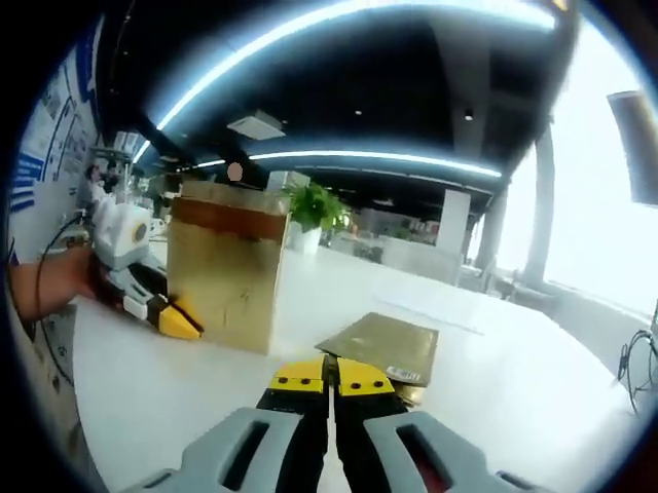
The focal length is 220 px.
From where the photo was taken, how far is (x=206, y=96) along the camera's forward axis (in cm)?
252.8

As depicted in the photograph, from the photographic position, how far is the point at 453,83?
5.654ft

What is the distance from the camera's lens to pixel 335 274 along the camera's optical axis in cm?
70.9

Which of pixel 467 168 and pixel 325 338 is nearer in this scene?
pixel 325 338

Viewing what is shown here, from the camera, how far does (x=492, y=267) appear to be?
2239 millimetres

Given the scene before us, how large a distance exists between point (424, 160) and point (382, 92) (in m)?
1.895

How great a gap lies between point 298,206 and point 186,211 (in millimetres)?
731

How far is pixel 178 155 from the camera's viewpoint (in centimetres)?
442.0

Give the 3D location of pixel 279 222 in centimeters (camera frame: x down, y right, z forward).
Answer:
(-2.8, -5.3, 19.2)

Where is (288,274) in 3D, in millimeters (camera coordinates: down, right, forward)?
(56, -131, 568)

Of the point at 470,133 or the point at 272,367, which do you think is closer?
the point at 272,367

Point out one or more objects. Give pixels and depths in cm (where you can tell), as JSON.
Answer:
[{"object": "mask box", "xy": [225, 267], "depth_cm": 19.0}, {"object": "table", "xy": [514, 411]}]

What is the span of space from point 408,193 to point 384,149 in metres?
1.915

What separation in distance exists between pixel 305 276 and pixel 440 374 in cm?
43.3

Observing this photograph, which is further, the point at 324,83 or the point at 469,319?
the point at 324,83

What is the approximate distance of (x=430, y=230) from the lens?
5.486m

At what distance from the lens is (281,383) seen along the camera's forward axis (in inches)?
3.00

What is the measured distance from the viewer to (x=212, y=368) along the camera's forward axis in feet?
0.535
